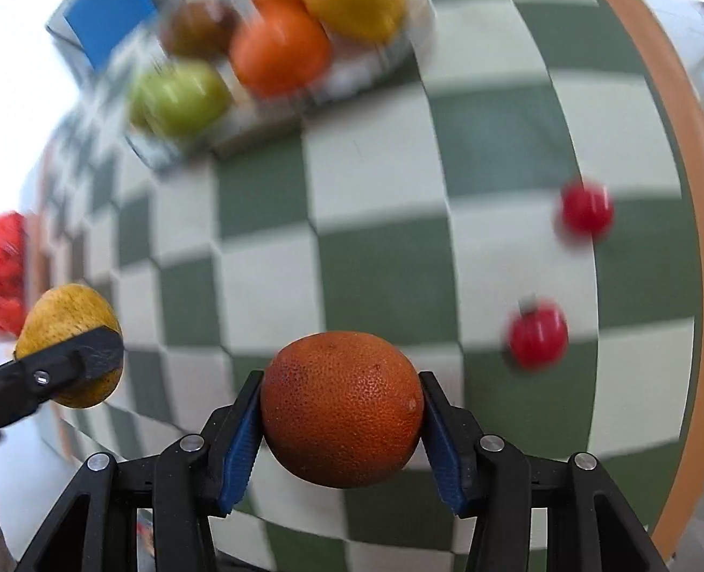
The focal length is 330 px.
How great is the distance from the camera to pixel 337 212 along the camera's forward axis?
0.637 feet

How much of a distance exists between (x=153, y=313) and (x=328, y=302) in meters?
0.176

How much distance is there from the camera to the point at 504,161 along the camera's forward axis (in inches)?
6.24

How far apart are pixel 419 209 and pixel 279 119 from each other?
0.105 meters

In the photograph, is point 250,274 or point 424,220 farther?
point 250,274

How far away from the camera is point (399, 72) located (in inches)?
6.97

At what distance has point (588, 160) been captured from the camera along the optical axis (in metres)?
0.140

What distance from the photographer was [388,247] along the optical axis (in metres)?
0.184

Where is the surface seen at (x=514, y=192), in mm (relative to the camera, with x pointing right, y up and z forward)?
(87, 50, 158)

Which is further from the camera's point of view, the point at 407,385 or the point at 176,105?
the point at 176,105

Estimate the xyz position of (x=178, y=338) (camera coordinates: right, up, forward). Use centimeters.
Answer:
(-14.4, -4.3, 24.7)

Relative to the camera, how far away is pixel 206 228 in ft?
0.763

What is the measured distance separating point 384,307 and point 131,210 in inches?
10.69

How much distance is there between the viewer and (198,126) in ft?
0.598

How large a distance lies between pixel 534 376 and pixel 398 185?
0.130 metres

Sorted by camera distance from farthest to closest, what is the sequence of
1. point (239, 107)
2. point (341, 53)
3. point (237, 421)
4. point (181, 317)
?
1. point (181, 317)
2. point (239, 107)
3. point (341, 53)
4. point (237, 421)

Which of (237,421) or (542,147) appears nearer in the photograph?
(237,421)

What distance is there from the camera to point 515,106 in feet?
0.503

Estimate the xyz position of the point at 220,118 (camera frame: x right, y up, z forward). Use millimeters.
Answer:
(-87, 114, 190)

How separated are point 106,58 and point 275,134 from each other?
45.2 cm

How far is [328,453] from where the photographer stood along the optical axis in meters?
0.081

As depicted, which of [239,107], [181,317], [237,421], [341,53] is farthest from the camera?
[181,317]

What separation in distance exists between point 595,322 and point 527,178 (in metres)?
0.086
